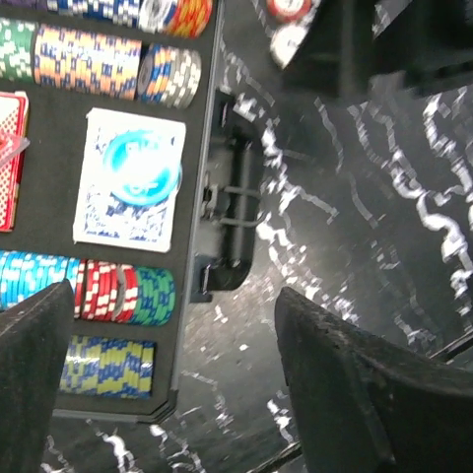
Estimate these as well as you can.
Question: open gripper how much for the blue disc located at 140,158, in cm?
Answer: about 4.8 cm

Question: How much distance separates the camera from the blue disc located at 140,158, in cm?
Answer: about 27.5 cm

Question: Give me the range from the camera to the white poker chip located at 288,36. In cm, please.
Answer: about 36.5 cm

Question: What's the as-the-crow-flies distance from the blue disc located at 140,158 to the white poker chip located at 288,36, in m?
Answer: about 0.193 m

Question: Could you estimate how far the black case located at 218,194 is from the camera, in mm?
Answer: about 329 mm

